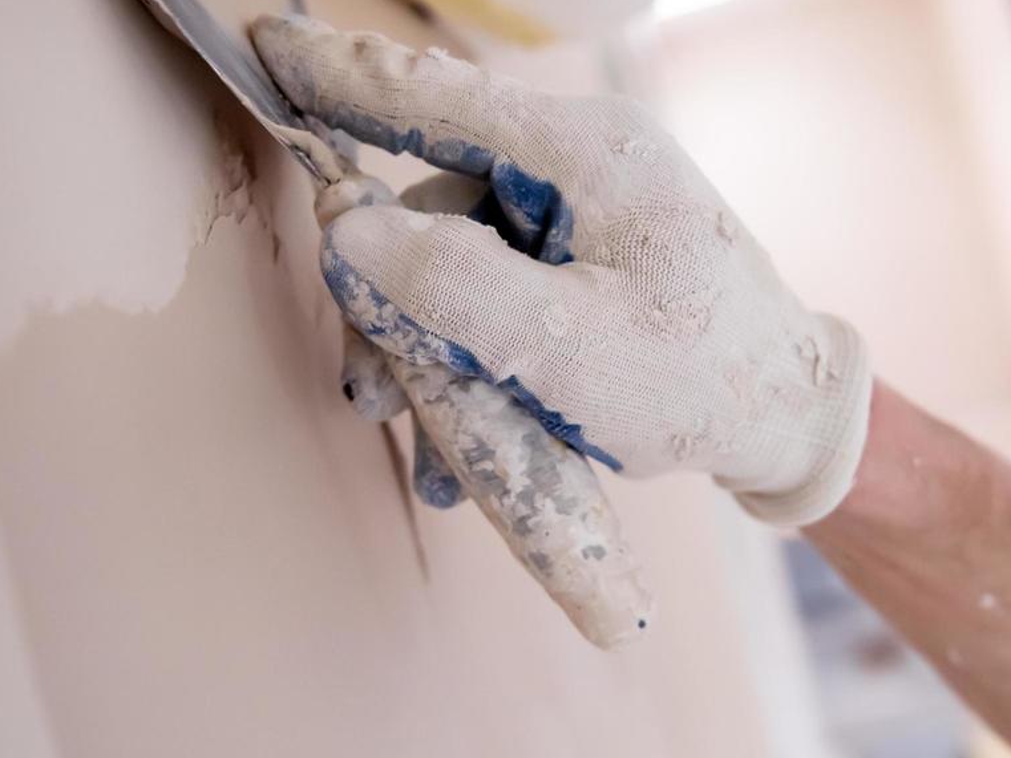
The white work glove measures 9.7cm across.
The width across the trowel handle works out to 2.5cm.
